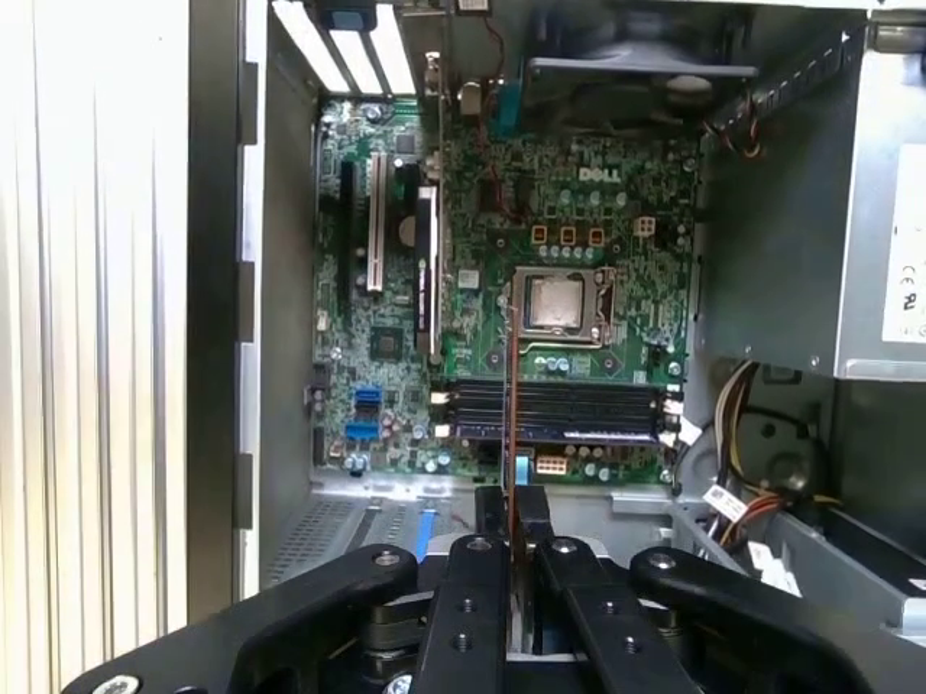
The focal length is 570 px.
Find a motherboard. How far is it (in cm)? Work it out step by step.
Position in the image: (560, 246)
Opposite edges: (315, 284), (686, 304)
Apparent size = √((686 - 315)² + (304 - 284)²) = 372 px
Physical size ≈ 24.4 cm
Distance = focal length · physical size / apparent size = 570 · 24.4 / 372 = 37.4 cm
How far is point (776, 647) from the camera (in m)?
0.090
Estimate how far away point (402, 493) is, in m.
0.396
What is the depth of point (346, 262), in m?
0.369
